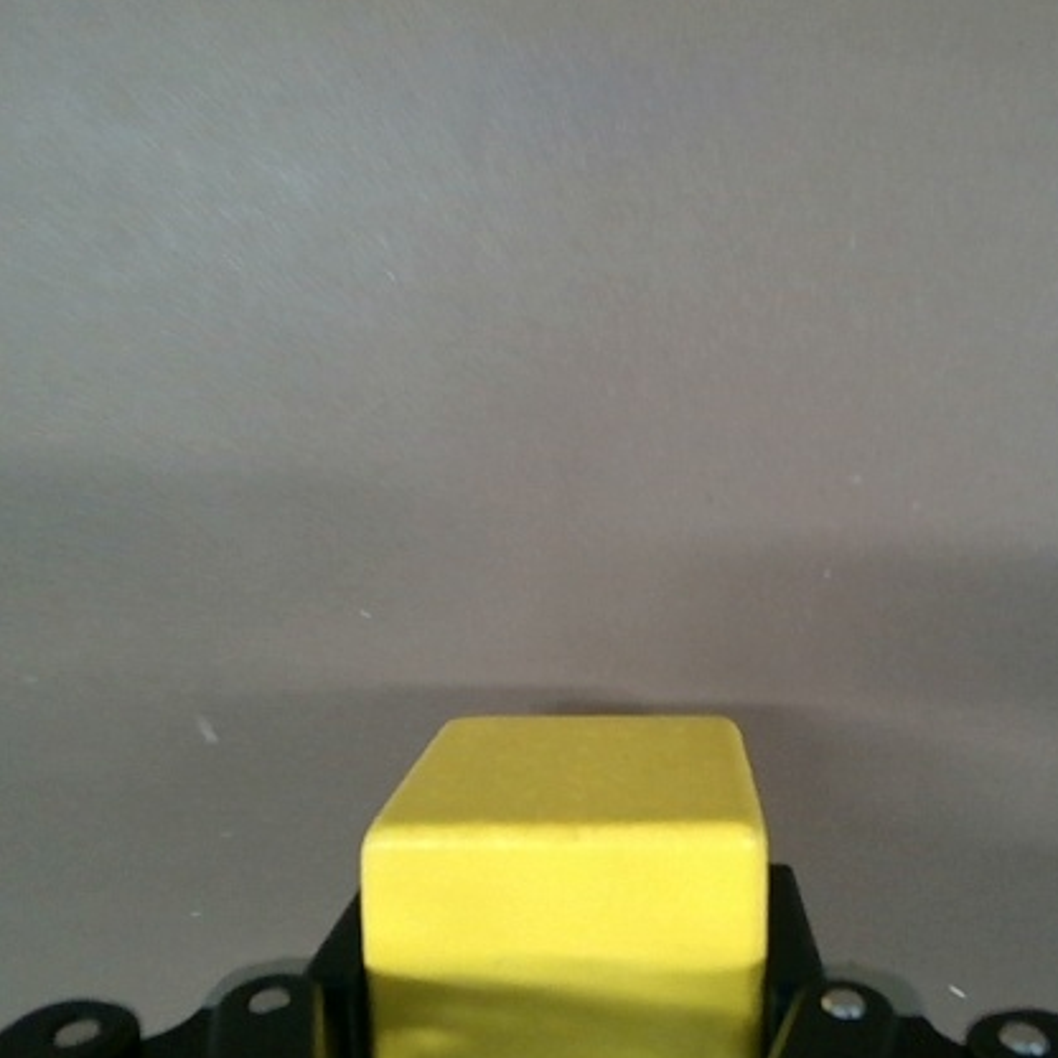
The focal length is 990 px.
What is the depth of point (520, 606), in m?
0.20
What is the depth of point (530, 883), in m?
0.12
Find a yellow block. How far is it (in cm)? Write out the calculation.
Pixel: (565, 868)
Edges: (364, 942), (764, 942)
Apparent size = 764 − 364 = 400 px
Actual size ≈ 4.9 cm
Depth = focal length × actual size / apparent size = 990 × 4.9 / 400 = 12.1 cm
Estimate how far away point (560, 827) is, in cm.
12.0
